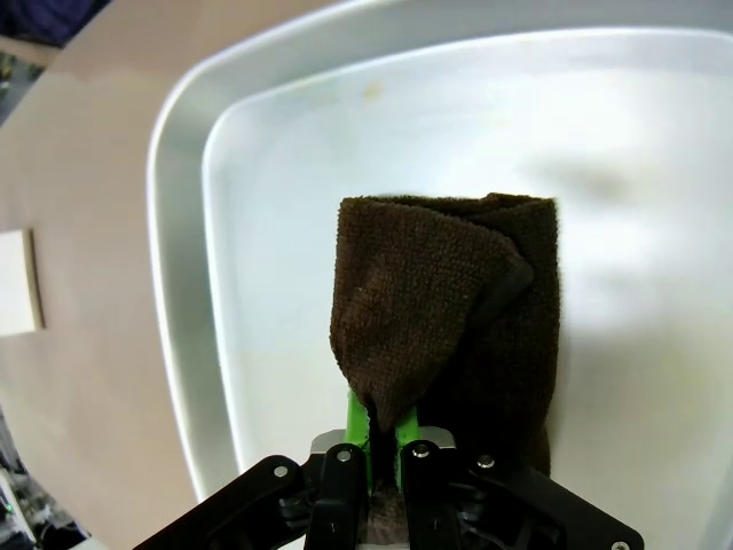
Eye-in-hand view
Let me check the distance from the surface at (x=53, y=473) to the surface at (x=448, y=293). In inches, please. Round it. -> 27 inches
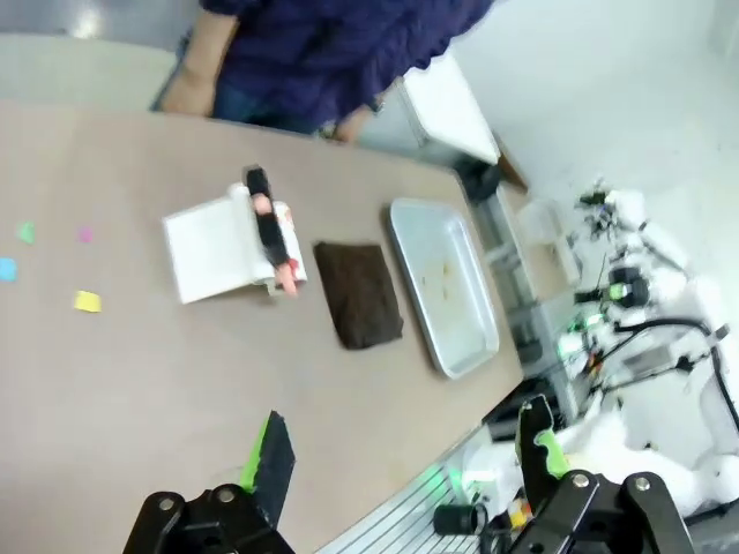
Let me check the distance from the surface at (x=428, y=491) to the surface at (x=389, y=352). In inches, please. Round it. -> 16 inches
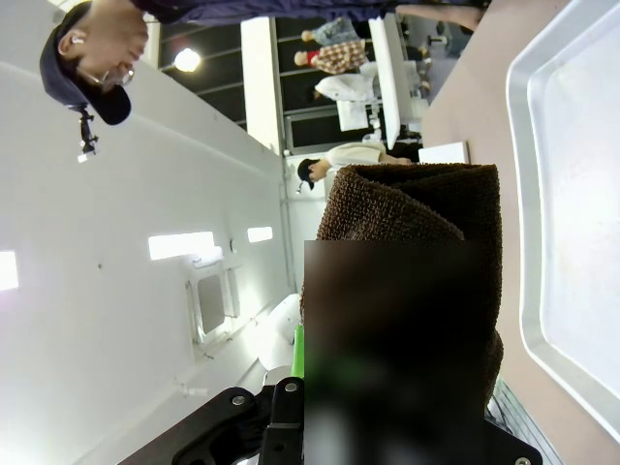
Let me check the distance from the surface at (x=22, y=370) to the surface at (x=70, y=265). In inches, please. Round it. -> 27 inches
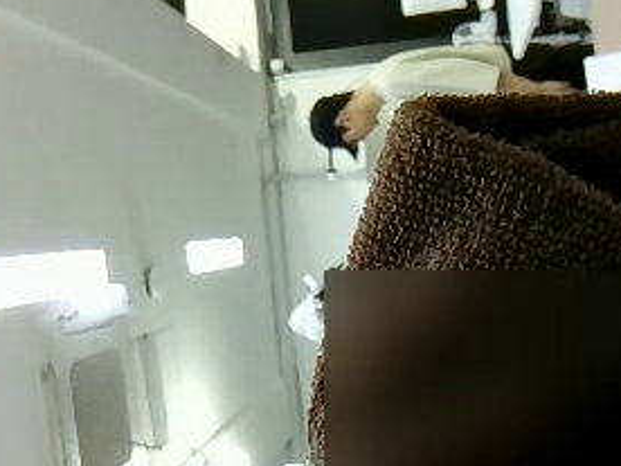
Let me check the distance from the surface at (x=280, y=39) to the surface at (x=14, y=269). In inches, please. Round it. -> 154 inches
